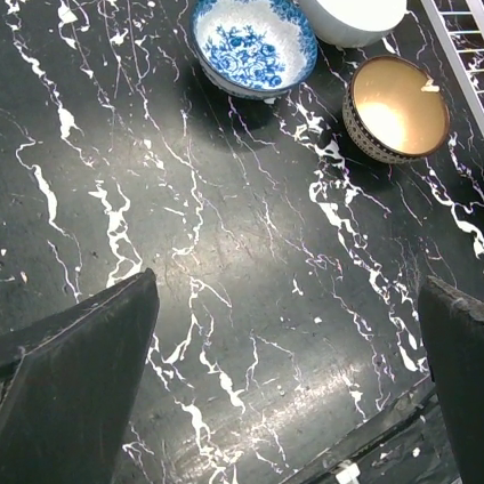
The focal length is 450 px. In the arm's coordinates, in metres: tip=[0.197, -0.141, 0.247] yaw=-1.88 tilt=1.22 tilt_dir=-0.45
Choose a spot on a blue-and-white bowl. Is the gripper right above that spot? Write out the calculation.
Blue-and-white bowl: at (255, 39)
Where the gripper would land: (180, 335)
Offset right in the image ≈ 0.046 m
Offset up in the image ≈ 0.290 m
Image right, in the arm's axes = (cos(yaw), sin(yaw)) = (cos(-1.88), sin(-1.88)) = (-0.304, -0.953)
Image up, in the arm's axes = (-sin(yaw), cos(yaw)) = (0.953, -0.304)
Move = offset right × image right + offset up × image up = 0.046 × (-0.304, -0.953) + 0.290 × (0.953, -0.304) = (0.262, -0.132) m
Target = tip + move = (0.197, -0.141) + (0.262, -0.132) = (0.459, -0.273) m
Length of the move = √(0.262² + (-0.132)²) = 0.293 m
Lined up (within 0.02 m)? 0.293 ≥ 0.02, so no
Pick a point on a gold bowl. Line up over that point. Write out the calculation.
Gold bowl: at (394, 106)
Where the gripper would land: (180, 335)
Offset right in the image ≈ 0.197 m
Offset up in the image ≈ 0.240 m
Image right, in the arm's axes = (cos(yaw), sin(yaw)) = (cos(-1.88), sin(-1.88)) = (-0.304, -0.953)
Image up, in the arm's axes = (-sin(yaw), cos(yaw)) = (0.953, -0.304)
Move = offset right × image right + offset up × image up = 0.197 × (-0.304, -0.953) + 0.240 × (0.953, -0.304) = (0.169, -0.261) m
Target = tip + move = (0.197, -0.141) + (0.169, -0.261) = (0.366, -0.402) m
Length of the move = √(0.169² + (-0.261)²) = 0.311 m
Lined up before the move (within 0.02 m)? 0.311 ≥ 0.02, so no
